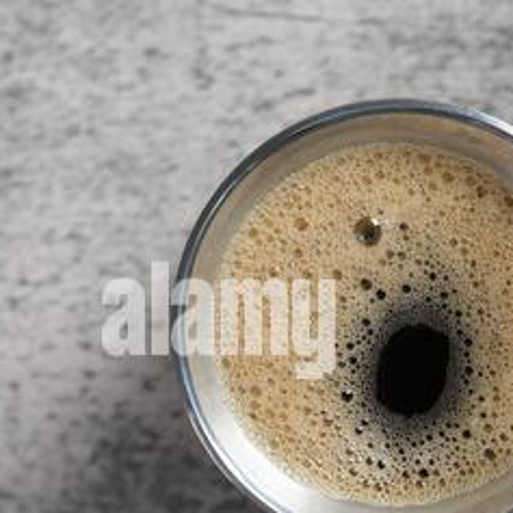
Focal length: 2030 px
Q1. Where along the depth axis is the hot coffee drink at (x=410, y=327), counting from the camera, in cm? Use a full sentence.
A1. The hot coffee drink at (x=410, y=327) sits 38.0 cm from the camera.

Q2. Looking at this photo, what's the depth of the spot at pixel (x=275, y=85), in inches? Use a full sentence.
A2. Along the camera's viewing axis, the spot at pixel (x=275, y=85) is 16.3 in out.

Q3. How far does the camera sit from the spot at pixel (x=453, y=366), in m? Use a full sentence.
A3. The camera sees the spot at pixel (x=453, y=366) at a depth of 0.380 m.

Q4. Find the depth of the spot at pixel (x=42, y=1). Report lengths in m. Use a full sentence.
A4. Along the camera's viewing axis, the spot at pixel (x=42, y=1) is 0.417 m out.

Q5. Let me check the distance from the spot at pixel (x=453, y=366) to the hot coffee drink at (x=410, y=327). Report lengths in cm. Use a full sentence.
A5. The 3D distance between the spot at pixel (x=453, y=366) and the hot coffee drink at (x=410, y=327) comes to 1.1 cm.

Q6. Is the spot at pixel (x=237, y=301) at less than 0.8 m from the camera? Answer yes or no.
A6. yes

